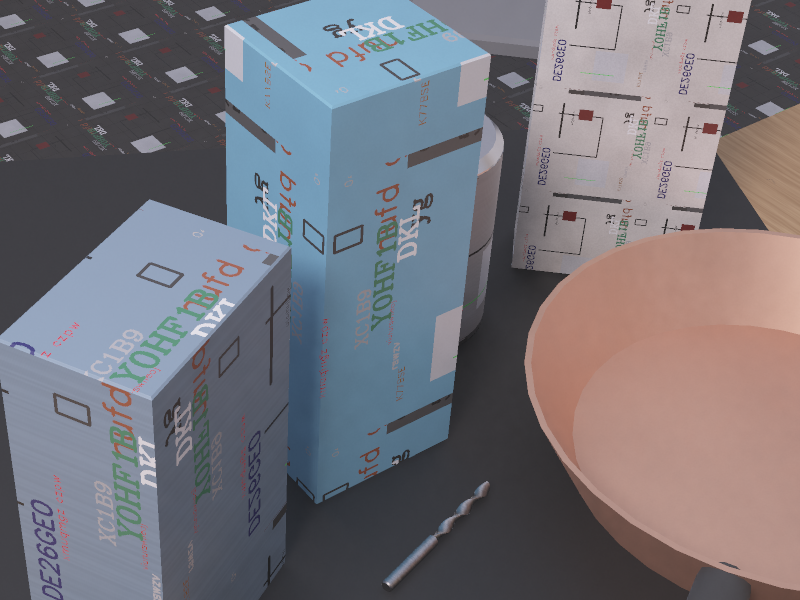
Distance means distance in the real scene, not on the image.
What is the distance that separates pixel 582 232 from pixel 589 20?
0.12m

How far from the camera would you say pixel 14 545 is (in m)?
0.62

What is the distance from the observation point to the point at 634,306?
74.3 cm

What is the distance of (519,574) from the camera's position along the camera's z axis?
628mm

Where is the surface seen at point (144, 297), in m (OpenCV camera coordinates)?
(-0.085, -0.001, 0.494)

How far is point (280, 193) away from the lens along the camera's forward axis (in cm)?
57.8

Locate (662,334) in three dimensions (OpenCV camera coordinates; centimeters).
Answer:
(13.2, 1.7, 75.2)

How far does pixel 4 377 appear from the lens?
1.583 ft

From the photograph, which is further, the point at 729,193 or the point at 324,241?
the point at 729,193

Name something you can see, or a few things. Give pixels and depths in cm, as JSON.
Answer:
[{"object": "box", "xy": [359, 217], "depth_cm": 56.6}]

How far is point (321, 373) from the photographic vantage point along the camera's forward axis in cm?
60.3

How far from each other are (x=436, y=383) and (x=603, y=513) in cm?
9.4

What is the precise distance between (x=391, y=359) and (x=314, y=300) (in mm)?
57

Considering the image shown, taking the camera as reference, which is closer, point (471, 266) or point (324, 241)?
point (324, 241)

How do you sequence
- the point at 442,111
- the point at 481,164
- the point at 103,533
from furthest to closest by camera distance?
the point at 481,164 > the point at 442,111 > the point at 103,533

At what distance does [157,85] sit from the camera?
2696 mm

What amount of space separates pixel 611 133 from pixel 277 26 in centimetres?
22.6

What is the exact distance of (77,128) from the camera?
2569mm
